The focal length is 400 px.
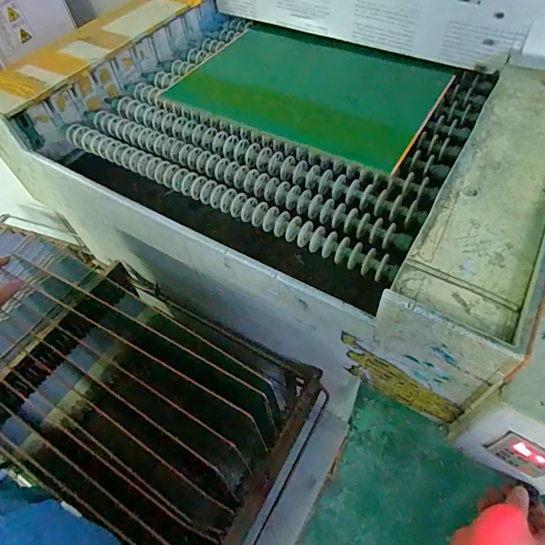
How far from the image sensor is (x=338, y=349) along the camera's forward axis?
1.924ft

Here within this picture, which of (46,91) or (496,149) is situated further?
(46,91)

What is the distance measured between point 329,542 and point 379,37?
55.05 inches

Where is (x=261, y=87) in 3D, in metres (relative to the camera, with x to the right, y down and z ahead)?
(-0.028, -0.462, 0.954)

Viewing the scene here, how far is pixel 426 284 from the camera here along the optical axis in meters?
0.428

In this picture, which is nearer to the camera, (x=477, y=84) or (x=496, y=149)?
(x=496, y=149)

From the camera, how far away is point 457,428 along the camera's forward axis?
542 mm

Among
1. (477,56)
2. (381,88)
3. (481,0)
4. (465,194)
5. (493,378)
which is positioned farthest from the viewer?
(381,88)

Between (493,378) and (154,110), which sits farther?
(154,110)

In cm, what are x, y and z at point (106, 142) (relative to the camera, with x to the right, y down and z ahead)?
(-31.0, -24.5, 73.4)

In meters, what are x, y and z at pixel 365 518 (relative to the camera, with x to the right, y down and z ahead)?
(0.289, 0.753, 1.272)

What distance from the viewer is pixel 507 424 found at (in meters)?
0.432

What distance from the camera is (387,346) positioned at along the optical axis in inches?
19.60

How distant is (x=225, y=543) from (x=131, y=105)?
30.60 inches

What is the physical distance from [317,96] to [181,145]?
38.8 cm

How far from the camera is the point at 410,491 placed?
4.165ft

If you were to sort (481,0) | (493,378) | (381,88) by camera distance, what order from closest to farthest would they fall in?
(493,378)
(481,0)
(381,88)

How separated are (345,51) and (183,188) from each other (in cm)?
50.6

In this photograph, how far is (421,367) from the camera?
48.9 centimetres

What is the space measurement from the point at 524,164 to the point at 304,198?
309 millimetres

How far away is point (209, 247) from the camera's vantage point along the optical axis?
0.576 m

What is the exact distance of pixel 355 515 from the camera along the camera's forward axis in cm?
128.8

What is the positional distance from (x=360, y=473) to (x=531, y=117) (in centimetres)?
118.7
